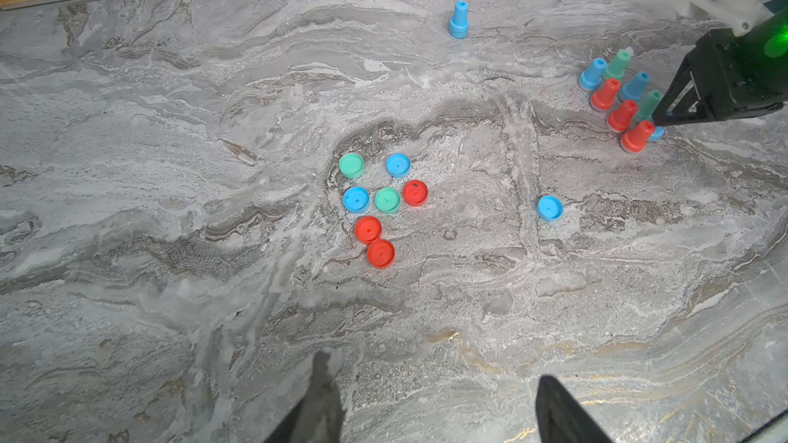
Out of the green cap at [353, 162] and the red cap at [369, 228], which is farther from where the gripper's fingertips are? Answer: the green cap
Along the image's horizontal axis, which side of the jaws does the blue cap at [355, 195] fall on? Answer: left
